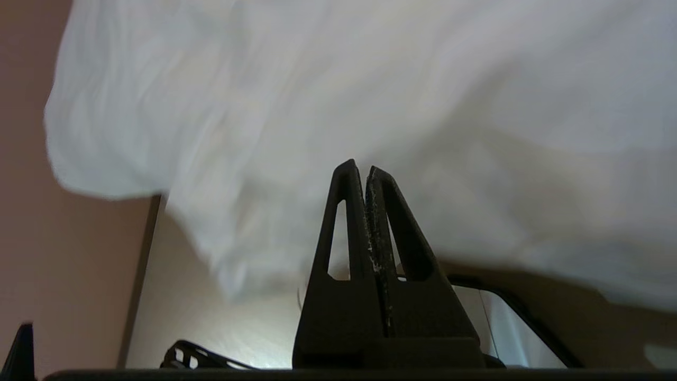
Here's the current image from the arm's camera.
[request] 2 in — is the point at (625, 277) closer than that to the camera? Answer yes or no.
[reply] no
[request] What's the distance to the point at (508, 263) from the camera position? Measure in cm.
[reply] 15.9 cm
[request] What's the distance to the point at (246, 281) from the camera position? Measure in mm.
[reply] 312 mm
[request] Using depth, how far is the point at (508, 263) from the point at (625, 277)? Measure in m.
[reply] 0.043 m
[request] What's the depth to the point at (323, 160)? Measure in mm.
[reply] 212 mm
